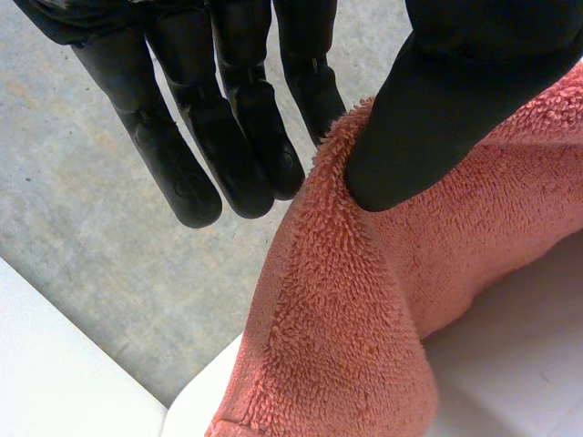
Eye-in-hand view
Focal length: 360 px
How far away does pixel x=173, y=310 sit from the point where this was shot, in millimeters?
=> 681 mm
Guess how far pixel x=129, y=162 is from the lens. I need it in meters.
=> 0.651 m
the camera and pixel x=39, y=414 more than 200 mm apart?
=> Yes
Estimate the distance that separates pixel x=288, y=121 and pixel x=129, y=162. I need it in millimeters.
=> 307 mm
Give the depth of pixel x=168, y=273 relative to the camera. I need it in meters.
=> 0.675 m
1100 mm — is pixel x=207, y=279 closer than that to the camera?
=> Yes
